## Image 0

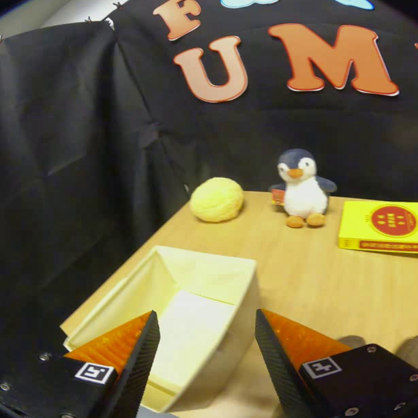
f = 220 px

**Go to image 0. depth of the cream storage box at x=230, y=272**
346mm.

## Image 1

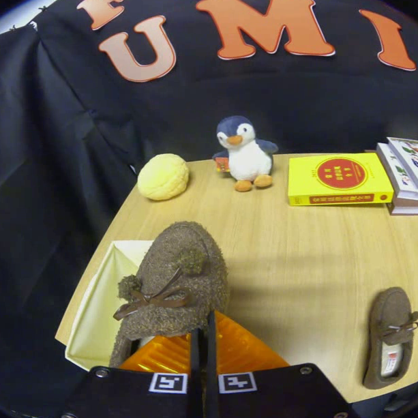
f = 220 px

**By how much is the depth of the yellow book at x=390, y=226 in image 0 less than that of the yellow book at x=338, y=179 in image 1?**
83mm.

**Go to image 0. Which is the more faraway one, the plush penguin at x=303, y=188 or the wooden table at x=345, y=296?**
The plush penguin.

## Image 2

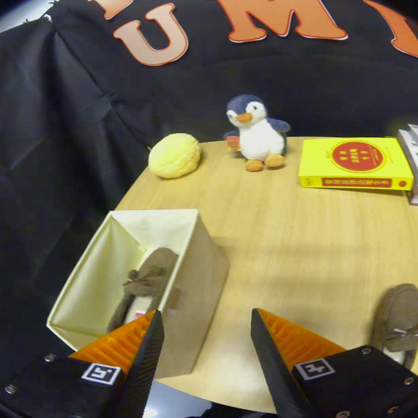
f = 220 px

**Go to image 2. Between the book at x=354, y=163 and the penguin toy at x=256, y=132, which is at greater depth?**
The penguin toy.

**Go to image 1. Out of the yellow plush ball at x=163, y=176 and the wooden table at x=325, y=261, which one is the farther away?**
The yellow plush ball.

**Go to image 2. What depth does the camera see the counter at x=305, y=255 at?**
379mm.

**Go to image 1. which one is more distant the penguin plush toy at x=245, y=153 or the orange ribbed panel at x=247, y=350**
The penguin plush toy.

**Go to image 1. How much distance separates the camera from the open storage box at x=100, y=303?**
347mm.

